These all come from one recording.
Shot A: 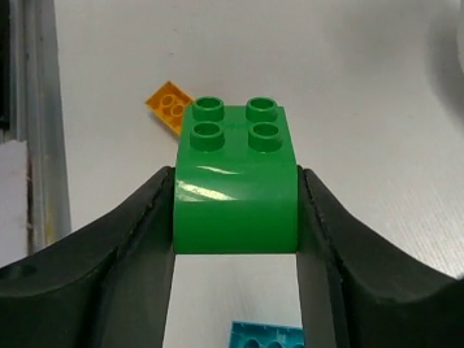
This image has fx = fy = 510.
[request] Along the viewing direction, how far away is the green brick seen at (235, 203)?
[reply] Roughly 127 mm from the viewpoint.
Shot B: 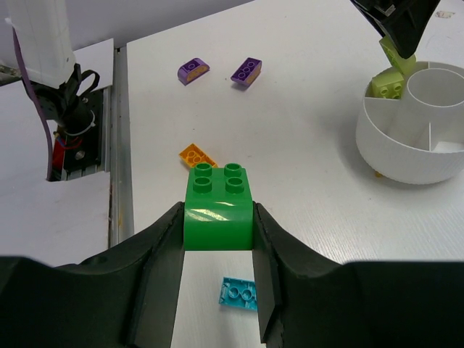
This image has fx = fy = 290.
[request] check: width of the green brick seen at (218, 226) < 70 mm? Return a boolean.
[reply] True
